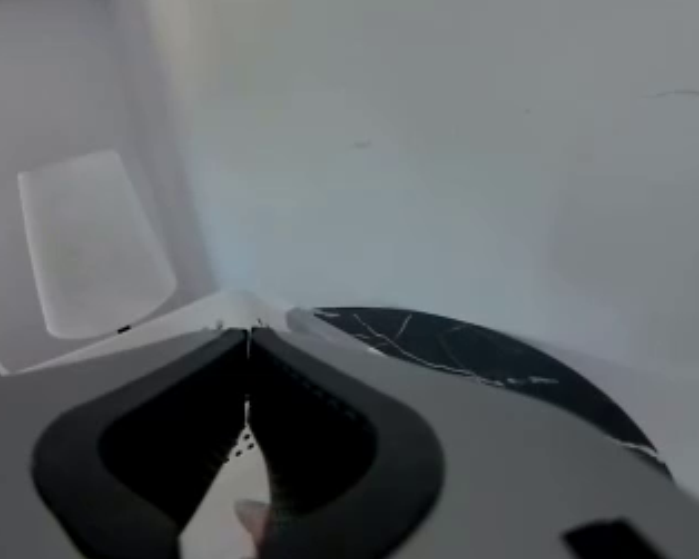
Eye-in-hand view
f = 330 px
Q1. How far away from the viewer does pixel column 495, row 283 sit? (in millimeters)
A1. 504 mm

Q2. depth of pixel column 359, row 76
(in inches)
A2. 18.1 in

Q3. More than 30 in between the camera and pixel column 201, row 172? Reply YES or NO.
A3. YES

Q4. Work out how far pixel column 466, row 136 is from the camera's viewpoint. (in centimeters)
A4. 41.8 cm

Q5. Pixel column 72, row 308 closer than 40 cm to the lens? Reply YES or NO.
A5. YES

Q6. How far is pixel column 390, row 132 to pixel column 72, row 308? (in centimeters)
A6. 47.4 cm

